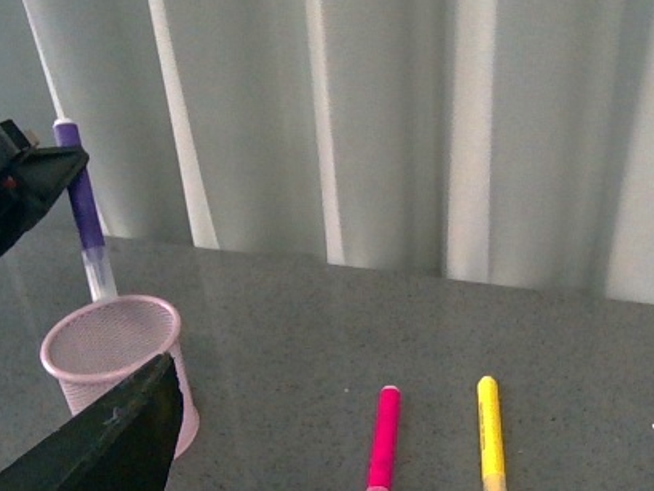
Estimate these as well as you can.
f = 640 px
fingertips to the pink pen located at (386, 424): 15.3 in
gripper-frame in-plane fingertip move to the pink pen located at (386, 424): 0.1 in left / 11.4 in down
